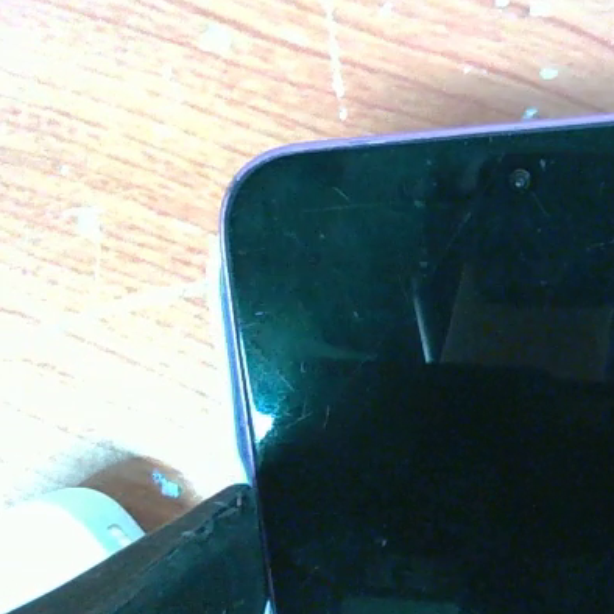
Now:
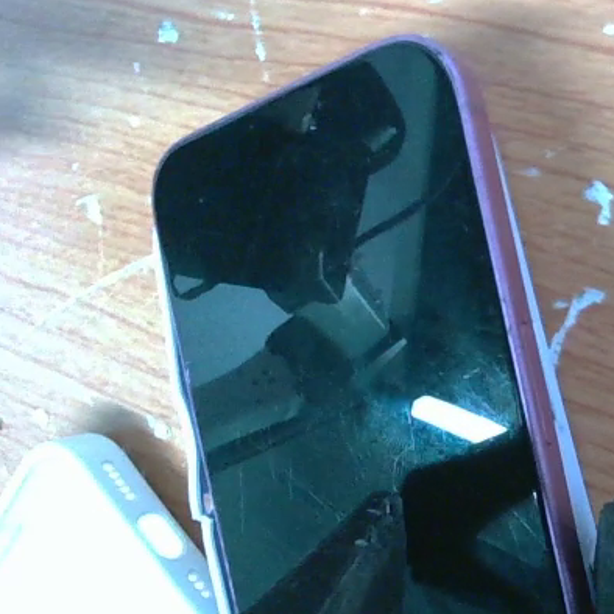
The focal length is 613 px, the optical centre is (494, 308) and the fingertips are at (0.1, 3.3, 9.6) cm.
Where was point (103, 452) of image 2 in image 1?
[108, 515]
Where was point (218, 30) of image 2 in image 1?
[285, 52]
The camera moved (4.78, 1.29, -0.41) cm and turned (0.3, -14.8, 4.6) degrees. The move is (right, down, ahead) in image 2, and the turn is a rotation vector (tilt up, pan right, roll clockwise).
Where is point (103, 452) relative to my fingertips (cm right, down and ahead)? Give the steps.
Match in image 1: (108, 515)
Lens distortion: small
Without the rotation = (108, 515) rotated by (-0.3, 14.8, -4.6) degrees = (317, 517)
Shift in x = 317 − 103 = 214 px
Pixels from centre = 317 − 494 = -177 px
Depth = (focal length × move right − pixels from centre × move ahead) ÷ shift = (613 × 4.78 − (-177) × (-0.41)) ÷ 214 = (2930.14 − 72.57) ÷ 214 = 2857.57 ÷ 214 = 13.4 cm
Right of the camera ≈ -8.7 cm
Down from the camera ≈ 3.2 cm
From the fingertips = (right, down, depth) − fingertips = (-8.7, 3.2, 13.4) − (0.1, 3.3, 9.6) = (-8.8, -0.1, 3.8) cm
Would closing now pinch that exact spot? no
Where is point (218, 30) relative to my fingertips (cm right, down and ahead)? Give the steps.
Match in image 1: (285, 52)
Lens distortion: small
Without the rotation = (285, 52) rotated by (-0.3, 14.8, -4.6) degrees = (433, 80)
Shift in x = 433 − 218 = 215 px
Pixels from centre = 433 − 494 = -61 px
Depth = (focal length × move right − pixels from centre × move ahead) ÷ shift = (613 × 4.78 − (-61) × (-0.41)) ÷ 215 = (2930.14 − 25.01) ÷ 215 = 2905.13 ÷ 215 = 13.5 cm
Right of the camera = (x − centre x) × depth ÷ focal length = (218 − 494) × 13.5 ÷ 613 = -6.1 cm
Down from the camera = (y − centre y) × depth ÷ focal length = (30 − 308) × 13.5 ÷ 613 = -6.1 cm
From the fingertips = (right, down, depth) − fingertips = (-6.1, -6.1, 13.5) − (0.1, 3.3, 9.6) = (-6.2, -9.4, 3.9) cm
Would closing now pinch that exact spot? no
